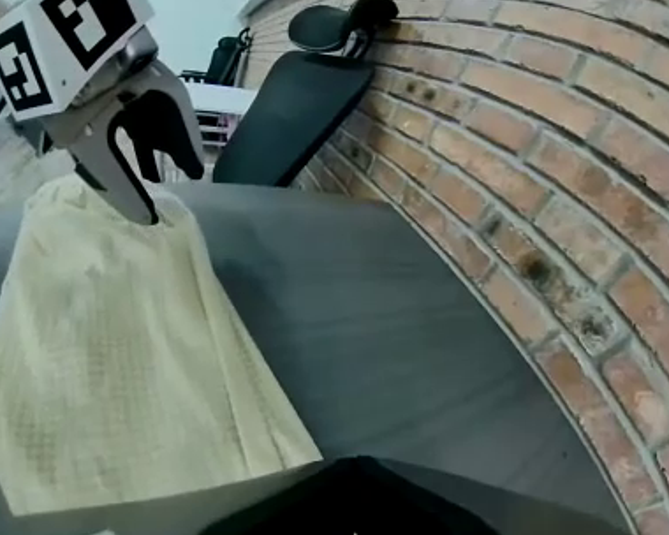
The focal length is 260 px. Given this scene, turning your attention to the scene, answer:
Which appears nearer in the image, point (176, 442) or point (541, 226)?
point (176, 442)

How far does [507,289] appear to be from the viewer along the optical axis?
12.41 inches

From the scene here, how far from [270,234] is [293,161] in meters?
0.273

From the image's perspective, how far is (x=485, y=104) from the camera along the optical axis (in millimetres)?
348

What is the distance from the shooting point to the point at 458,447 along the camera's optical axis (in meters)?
0.163

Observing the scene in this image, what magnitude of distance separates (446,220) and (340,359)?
0.312 meters

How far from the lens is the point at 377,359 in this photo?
21.4cm

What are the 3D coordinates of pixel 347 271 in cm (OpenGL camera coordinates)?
(1.5, -0.5, -30.1)

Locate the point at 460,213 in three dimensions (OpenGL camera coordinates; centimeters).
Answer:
(19.0, 8.8, -39.0)

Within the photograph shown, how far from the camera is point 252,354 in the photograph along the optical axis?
0.607ft

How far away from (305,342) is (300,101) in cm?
56.4

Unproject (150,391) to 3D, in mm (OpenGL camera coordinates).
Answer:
(-119, -73, -140)

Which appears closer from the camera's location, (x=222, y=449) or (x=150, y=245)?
(x=222, y=449)

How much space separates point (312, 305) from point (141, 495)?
0.192 meters

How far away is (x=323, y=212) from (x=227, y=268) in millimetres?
193

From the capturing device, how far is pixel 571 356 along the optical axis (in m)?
0.231

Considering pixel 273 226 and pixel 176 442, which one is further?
pixel 273 226

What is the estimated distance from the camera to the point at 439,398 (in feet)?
0.648

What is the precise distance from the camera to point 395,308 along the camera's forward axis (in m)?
0.275

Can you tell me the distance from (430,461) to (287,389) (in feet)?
0.384

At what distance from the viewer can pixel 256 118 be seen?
71.5 centimetres

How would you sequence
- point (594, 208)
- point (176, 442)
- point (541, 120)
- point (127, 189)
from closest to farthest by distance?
1. point (176, 442)
2. point (127, 189)
3. point (594, 208)
4. point (541, 120)

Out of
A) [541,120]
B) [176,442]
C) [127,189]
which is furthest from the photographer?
[541,120]
